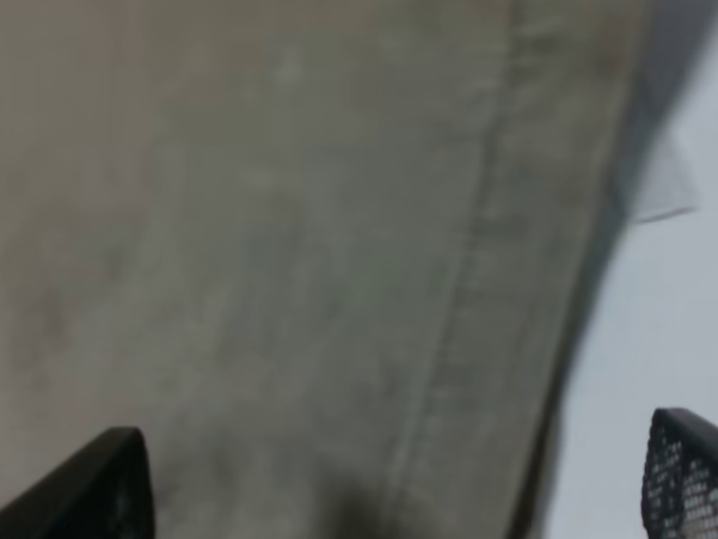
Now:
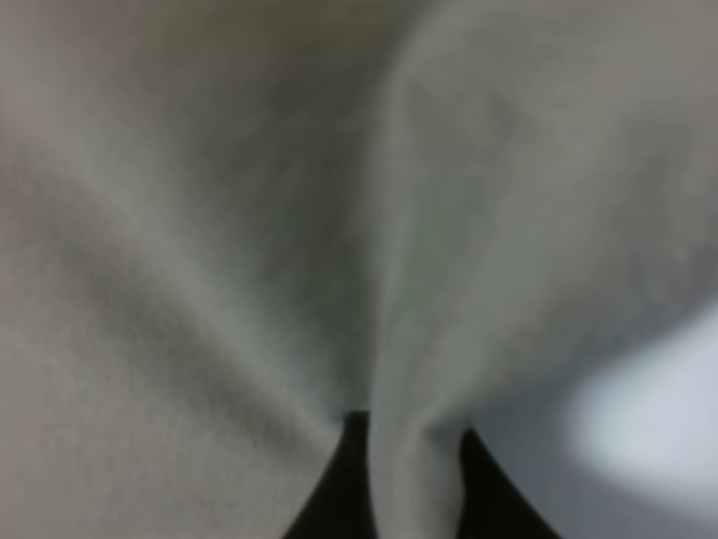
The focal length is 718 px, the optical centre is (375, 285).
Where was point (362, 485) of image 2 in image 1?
on the gripper
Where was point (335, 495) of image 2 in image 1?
on the gripper
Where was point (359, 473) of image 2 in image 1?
on the gripper
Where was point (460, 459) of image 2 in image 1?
on the gripper
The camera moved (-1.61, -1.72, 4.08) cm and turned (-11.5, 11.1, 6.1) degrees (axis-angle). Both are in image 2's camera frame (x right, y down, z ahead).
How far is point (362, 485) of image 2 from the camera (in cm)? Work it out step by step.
In image 1: it moves with the camera, so can't triangulate
Estimated depth ≈ 9.4 cm
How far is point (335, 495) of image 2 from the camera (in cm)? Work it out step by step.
In image 1: it moves with the camera, so can't triangulate
Estimated depth ≈ 9.0 cm
